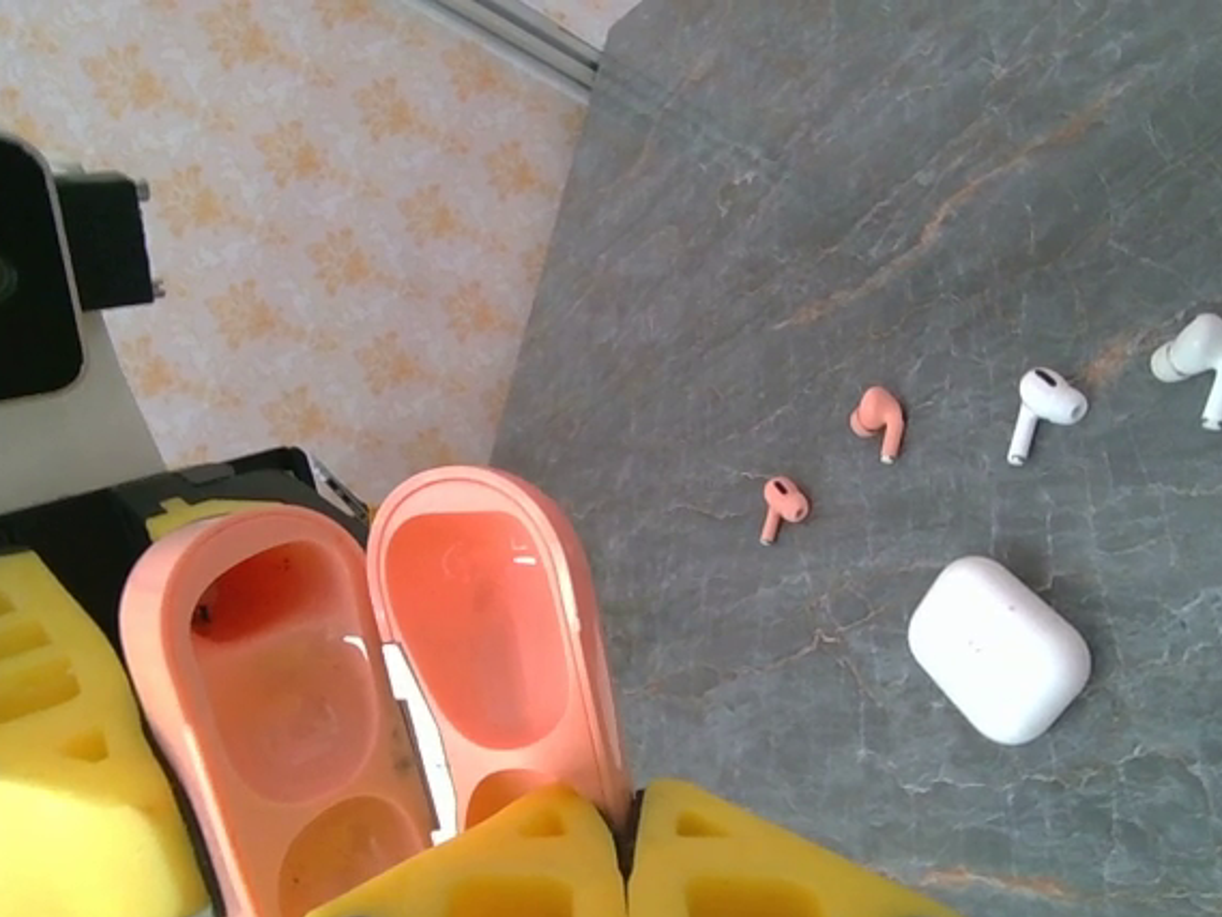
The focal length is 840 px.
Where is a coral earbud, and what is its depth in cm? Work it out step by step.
Position in the image: (879, 413)
Opposite edges: (862, 401), (901, 444)
Span in the image = √((901 - 862)² + (444 - 401)²) = 58 px
Real span ≈ 2.4 cm
Distance = focal length · real span / span in the image = 840 · 2.4 / 58 = 34.8 cm
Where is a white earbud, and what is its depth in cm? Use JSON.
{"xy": [1210, 344], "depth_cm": 23.9}
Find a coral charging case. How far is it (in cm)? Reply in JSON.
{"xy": [260, 621], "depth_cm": 9.9}
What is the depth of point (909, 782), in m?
0.302
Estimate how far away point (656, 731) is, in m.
0.440
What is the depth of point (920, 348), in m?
0.348
